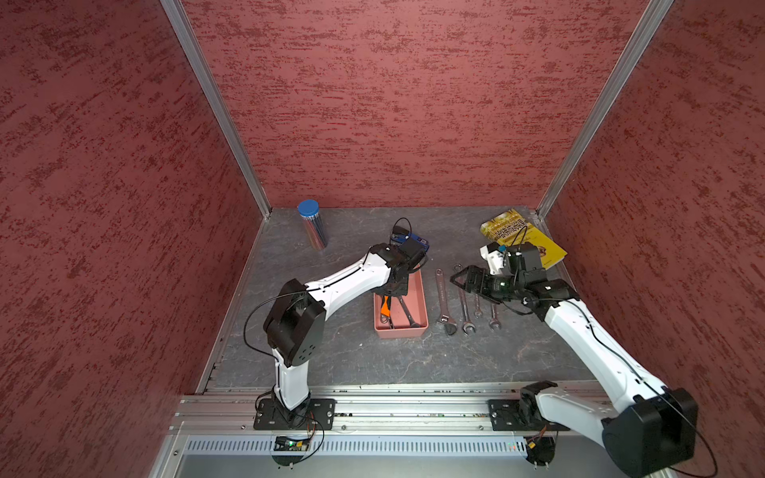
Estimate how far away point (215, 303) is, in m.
0.93
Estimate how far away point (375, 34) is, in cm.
76.2
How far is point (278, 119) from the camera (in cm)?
96.1
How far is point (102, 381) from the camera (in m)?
0.56
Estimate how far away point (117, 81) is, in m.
0.59
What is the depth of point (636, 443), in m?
0.40
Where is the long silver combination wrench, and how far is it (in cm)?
(445, 316), 92.7 cm
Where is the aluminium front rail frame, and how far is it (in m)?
(422, 433), 0.735 m
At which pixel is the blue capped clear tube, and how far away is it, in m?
(308, 209), 0.954 m
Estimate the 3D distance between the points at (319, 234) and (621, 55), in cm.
106.1
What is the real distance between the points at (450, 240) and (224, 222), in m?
0.81
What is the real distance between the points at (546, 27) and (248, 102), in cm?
88.1
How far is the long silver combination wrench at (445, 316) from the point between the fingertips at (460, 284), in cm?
18.1
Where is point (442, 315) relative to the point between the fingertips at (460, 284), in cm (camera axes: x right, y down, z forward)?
-2.6, 12.1, 13.2
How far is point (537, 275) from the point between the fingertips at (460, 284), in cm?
22.4
